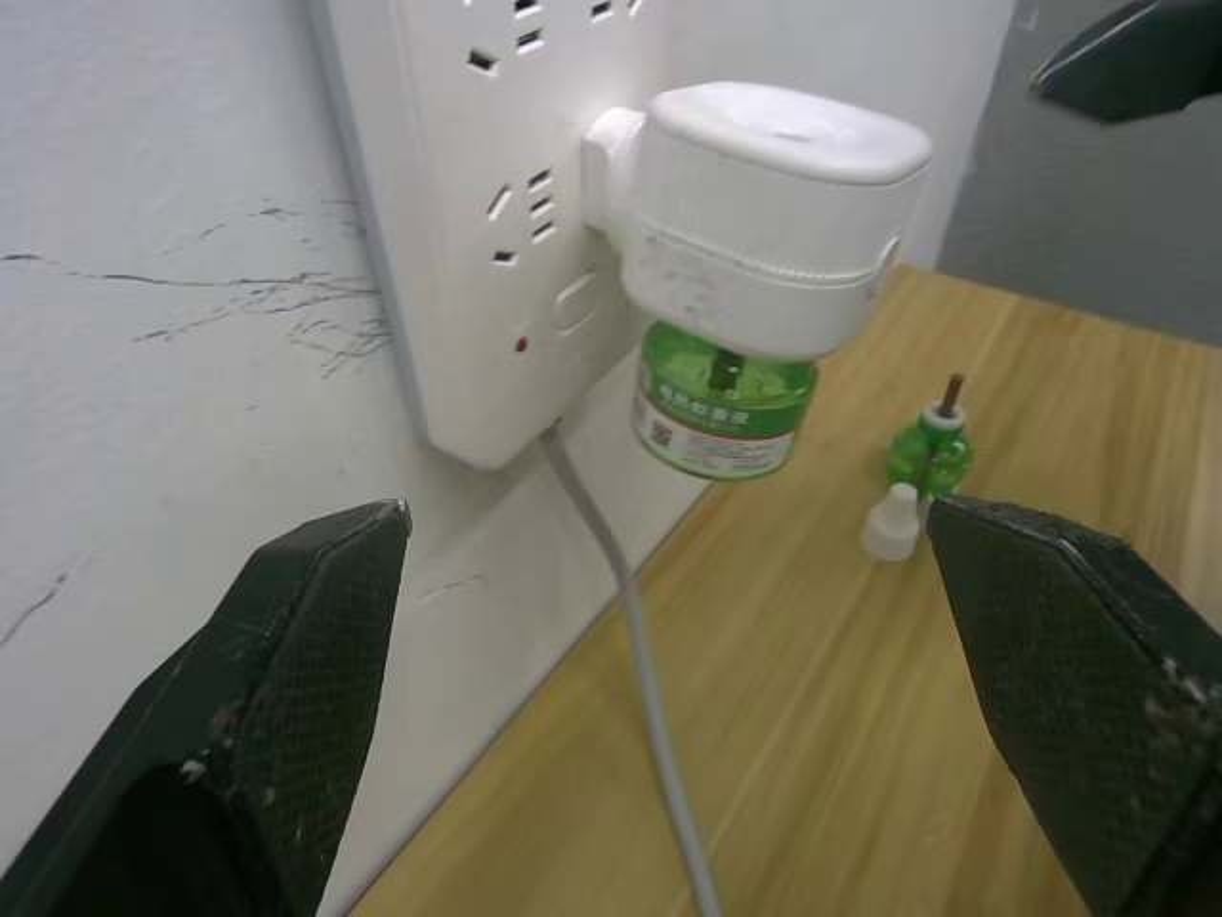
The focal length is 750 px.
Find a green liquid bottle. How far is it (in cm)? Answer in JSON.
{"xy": [718, 411], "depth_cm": 17.8}
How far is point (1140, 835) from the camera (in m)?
0.063
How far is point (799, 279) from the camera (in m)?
0.146
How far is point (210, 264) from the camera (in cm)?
14.2
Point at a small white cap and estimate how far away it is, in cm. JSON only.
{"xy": [892, 526], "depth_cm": 38.6}
